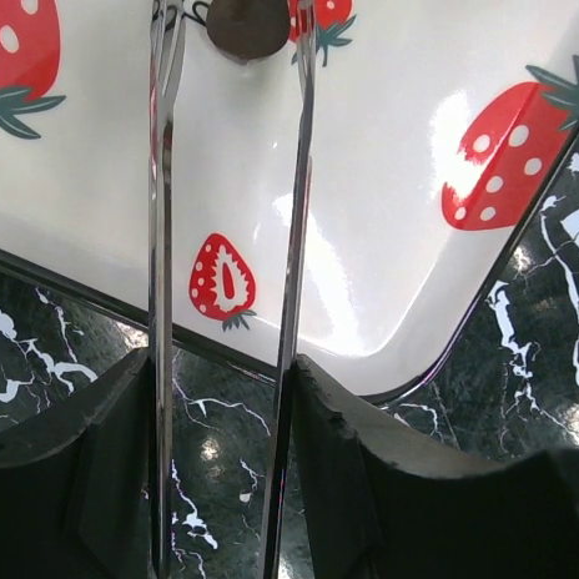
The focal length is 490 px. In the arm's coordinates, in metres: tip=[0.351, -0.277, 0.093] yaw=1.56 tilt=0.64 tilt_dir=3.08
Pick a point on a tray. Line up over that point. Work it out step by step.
Tray: pixel (11, 117)
Spot straight below the gripper: (217, 309)
Error right in the picture ≈ -0.087 m
Error up in the picture ≈ 0.081 m
Picture right, in the arm's axes = (cos(yaw), sin(yaw)) = (cos(1.56), sin(1.56)) = (0.011, 1.000)
Picture up, in the arm's axes = (-sin(yaw), cos(yaw)) = (-1.000, 0.011)
Move = error right × picture right + error up × picture up = -0.087 × (0.011, 1.000) + 0.081 × (-1.000, 0.011) = (-0.082, -0.086) m
New position = tip + move = (0.351, -0.277) + (-0.082, -0.086) = (0.269, -0.363) m
Length of the move = √((-0.082)² + (-0.086)²) = 0.119 m
Already lined up (within 0.02 m)? 0.119 ≥ 0.02, so no
